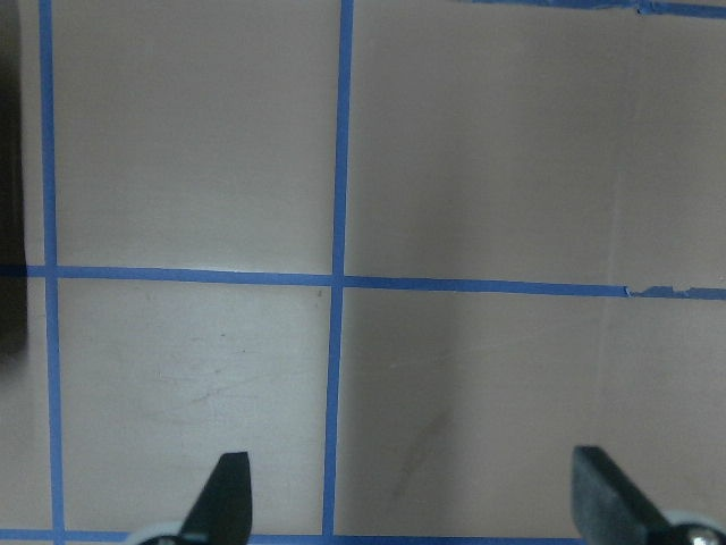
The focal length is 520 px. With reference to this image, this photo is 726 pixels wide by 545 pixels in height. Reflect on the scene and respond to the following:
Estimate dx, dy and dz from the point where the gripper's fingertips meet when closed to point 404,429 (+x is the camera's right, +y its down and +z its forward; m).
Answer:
(0.021, 0.083, 0.310)

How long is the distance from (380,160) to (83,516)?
41.0cm

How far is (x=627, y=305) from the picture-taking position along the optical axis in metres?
0.47

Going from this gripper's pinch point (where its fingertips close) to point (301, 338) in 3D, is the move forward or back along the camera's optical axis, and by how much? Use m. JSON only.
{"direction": "forward", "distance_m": 0.295}

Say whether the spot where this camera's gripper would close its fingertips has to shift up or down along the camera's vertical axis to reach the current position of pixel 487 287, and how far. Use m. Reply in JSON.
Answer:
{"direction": "up", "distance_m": 0.044}

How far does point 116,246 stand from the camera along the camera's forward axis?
43.8 cm

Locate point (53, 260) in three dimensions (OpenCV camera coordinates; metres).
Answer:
(-0.262, -0.009, 0.437)

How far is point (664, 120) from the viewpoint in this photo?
0.45 m

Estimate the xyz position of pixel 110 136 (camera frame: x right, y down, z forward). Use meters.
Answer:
(-0.209, -0.109, 0.426)

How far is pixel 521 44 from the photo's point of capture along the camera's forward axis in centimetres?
43.1

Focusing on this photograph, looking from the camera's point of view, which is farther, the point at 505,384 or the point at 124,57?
the point at 505,384

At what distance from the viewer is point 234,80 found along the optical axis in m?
0.42

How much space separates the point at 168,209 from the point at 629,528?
1.333 ft

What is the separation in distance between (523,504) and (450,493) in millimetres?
69

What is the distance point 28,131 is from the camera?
1.386 ft

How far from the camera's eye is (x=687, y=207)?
17.95 inches

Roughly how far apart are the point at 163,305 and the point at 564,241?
348 millimetres

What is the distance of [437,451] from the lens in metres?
0.47

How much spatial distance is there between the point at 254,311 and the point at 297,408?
9.4cm

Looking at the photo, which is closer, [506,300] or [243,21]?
[243,21]

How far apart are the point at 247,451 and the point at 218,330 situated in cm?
11.2

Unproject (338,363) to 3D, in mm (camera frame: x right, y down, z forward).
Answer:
(-26, 81, 460)

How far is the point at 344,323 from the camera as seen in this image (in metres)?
0.46

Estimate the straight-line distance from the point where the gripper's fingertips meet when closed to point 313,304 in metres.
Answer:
0.30
